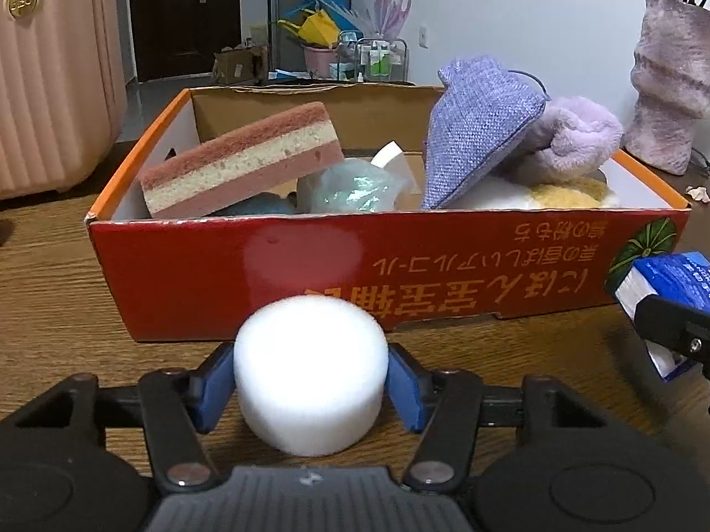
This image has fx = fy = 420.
### Which horizontal direction does the pale green bag at (347, 189) take toward the purple fabric pouch in this image, right or left?
(A) left
(B) right
B

### In camera-relative terms, what left/right, up/down and forward/back movement carries the pink layered sponge at (242, 162) to the position of the lilac plush at (571, 139)?
(A) right by 6.7 inches, up by 0.7 inches and back by 0.2 inches
(B) left by 6.7 inches, up by 0.7 inches and back by 0.2 inches
A

### quick depth q: does the pink layered sponge need to go farther from the cam or closer to the cam to get to the white foam cylinder?
(A) closer
(B) farther
A

### So in this shot, is the red cardboard box at (370, 267) right or left of the lilac plush?
(A) right
(B) left
B

### Is the white foam cylinder too wide for the fingers, given they open to 4 inches?
(A) No
(B) Yes
A

### to bring the purple fabric pouch to the white foam cylinder, closer to camera or farther from camera?
(A) closer
(B) farther
A

### If the white foam cylinder is your reference, is the pale green bag at (347, 189) up or down in this image?
(A) up
(B) down
A

